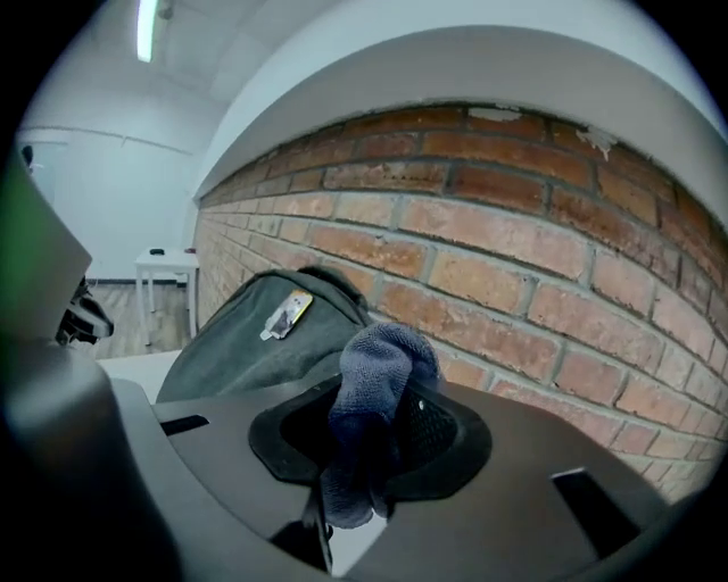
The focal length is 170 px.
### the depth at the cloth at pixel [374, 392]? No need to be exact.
It's roughly 3 inches from the lens.

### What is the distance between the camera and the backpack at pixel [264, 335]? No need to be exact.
Approximately 8 inches.

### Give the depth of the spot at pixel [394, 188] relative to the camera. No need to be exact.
The camera is 9 inches from the spot at pixel [394, 188].

